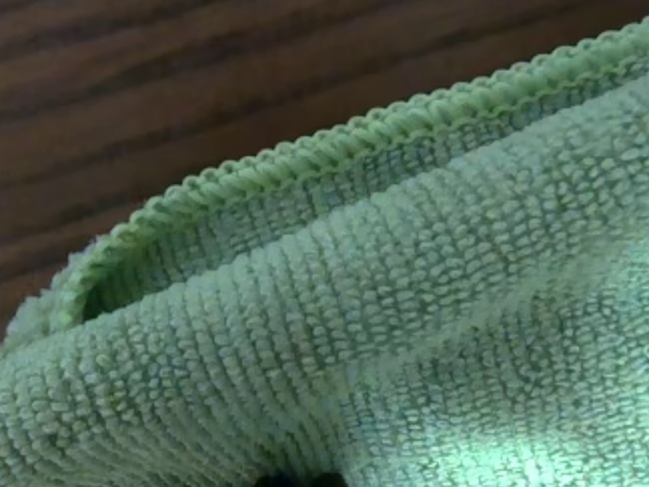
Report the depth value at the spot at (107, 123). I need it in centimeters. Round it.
8 cm from the camera.
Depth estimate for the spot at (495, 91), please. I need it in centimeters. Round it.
The depth is 8 cm.
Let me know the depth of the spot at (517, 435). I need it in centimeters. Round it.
8 cm or so.
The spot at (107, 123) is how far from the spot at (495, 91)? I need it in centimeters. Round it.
5 cm or so.
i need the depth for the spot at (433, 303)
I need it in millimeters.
72 mm or so.
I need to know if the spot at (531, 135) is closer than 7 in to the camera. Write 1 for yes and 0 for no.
1
